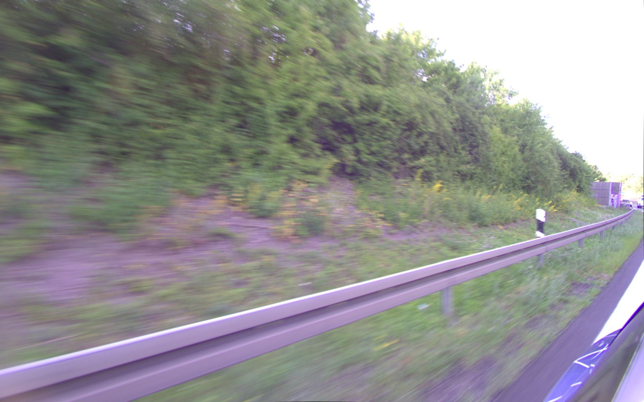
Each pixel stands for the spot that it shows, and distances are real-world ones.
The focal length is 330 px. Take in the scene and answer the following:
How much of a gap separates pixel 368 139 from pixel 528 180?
13286mm

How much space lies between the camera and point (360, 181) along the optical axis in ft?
33.9

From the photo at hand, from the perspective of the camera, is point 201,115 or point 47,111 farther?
point 201,115

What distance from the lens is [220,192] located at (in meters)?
6.42

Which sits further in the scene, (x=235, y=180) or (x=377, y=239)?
(x=377, y=239)

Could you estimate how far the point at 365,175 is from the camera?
10.3m

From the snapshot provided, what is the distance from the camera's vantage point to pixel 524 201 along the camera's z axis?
15731 mm

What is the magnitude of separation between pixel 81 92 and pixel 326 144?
6725 millimetres

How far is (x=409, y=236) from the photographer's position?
8.30 meters

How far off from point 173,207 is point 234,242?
3.47ft

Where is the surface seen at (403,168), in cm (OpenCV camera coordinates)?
(303, -100, 1175)

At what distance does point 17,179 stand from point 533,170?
21.7 meters

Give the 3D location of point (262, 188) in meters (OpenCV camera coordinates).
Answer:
(-1.14, -0.17, 6.86)

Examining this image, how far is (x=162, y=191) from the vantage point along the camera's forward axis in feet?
17.7

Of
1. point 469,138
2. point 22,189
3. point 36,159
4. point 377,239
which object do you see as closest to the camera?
point 22,189

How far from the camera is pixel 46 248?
12.7 ft

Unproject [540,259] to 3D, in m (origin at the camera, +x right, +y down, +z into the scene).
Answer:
(4.54, 1.22, 6.78)

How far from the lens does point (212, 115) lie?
6745 millimetres

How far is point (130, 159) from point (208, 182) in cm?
137

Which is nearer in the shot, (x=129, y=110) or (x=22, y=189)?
(x=22, y=189)

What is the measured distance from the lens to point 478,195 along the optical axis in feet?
42.8

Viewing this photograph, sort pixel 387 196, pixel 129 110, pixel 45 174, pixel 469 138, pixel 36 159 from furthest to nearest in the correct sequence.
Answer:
pixel 469 138 → pixel 387 196 → pixel 129 110 → pixel 36 159 → pixel 45 174

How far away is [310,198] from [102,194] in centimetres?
361
